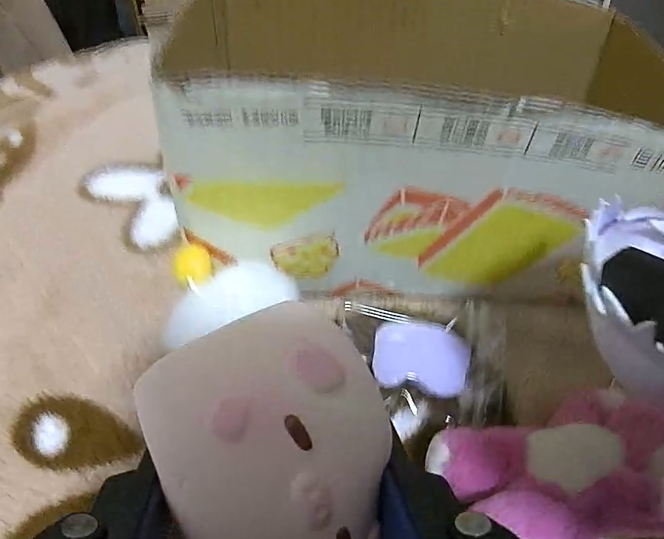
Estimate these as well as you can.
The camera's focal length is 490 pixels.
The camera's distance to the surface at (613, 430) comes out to one hundred sixty millimetres.
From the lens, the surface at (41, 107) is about three hundred thirty millimetres away.
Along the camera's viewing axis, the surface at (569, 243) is one hundred ninety-four millimetres out.
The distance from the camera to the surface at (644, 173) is one hundred fifty-nine millimetres.
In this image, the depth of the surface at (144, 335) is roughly two hundred five millimetres.
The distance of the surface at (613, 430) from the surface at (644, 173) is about ninety-nine millimetres.
